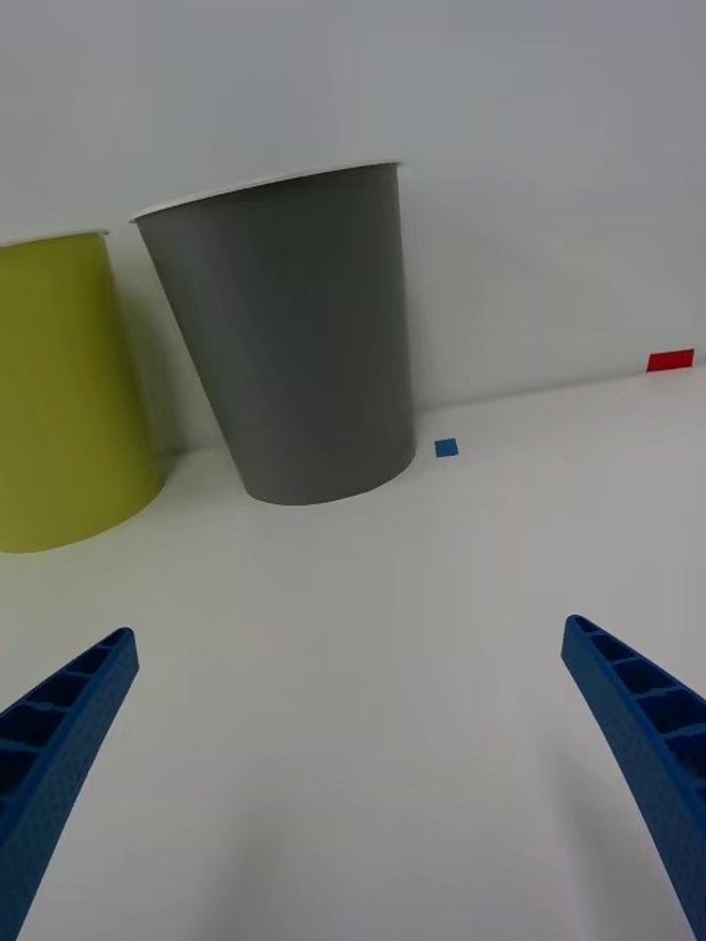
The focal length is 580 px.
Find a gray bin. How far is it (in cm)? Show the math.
Pixel: (297, 325)
Endpoints: (264, 184), (327, 500)
Apparent size = √((327 - 264)² + (500 - 184)²) = 322 px
Physical size ≈ 22.7 cm
Distance from the camera = focal length × physical size / apparent size = 580 × 22.7 / 322 = 40.9 cm
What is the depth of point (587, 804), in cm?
20.1
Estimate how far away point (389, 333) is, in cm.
42.7
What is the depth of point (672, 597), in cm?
28.7
